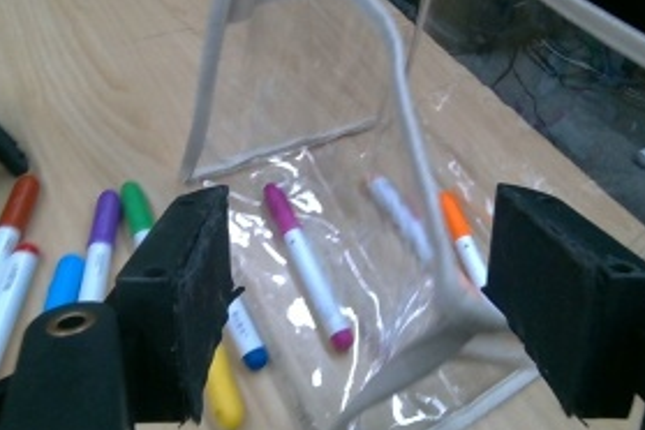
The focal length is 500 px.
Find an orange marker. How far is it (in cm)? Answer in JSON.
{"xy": [15, 218], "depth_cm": 32.3}
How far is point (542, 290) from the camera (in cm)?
8.4
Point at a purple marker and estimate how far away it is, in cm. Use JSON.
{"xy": [334, 322], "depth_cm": 32.1}
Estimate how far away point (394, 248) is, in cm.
37.8
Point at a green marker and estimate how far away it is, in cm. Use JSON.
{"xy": [137, 209], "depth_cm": 34.4}
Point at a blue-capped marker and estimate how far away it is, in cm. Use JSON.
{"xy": [68, 271], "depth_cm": 30.7}
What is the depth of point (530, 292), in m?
0.088
